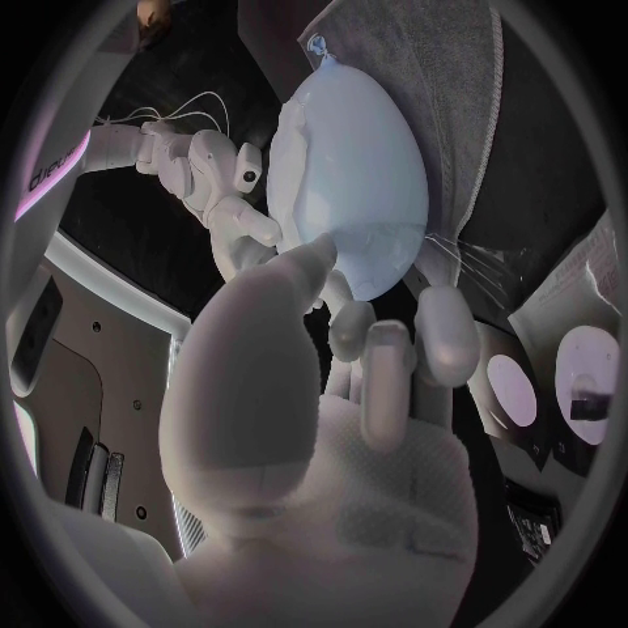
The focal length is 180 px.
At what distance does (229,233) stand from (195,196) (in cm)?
9.2

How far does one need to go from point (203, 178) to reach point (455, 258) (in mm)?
340

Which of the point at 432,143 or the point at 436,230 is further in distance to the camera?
the point at 436,230

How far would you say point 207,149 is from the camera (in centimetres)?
17.9

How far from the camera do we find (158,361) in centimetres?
112.3

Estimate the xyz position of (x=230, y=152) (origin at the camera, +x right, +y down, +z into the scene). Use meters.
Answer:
(-0.127, -0.193, 0.205)

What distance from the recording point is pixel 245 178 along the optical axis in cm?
21.1

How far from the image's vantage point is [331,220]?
0.126m

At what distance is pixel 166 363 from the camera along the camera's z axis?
1.188 metres

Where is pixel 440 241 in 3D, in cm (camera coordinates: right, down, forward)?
(14.4, -6.9, 17.3)

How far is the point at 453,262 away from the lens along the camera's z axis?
0.171 metres

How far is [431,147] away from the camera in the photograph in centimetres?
11.1

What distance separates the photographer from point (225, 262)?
0.228 m

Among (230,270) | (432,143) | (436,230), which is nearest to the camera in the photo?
(432,143)

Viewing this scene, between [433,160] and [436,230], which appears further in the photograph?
[436,230]

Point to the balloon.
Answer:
[353,162]

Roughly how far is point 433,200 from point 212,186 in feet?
0.900

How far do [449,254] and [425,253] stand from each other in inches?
2.22
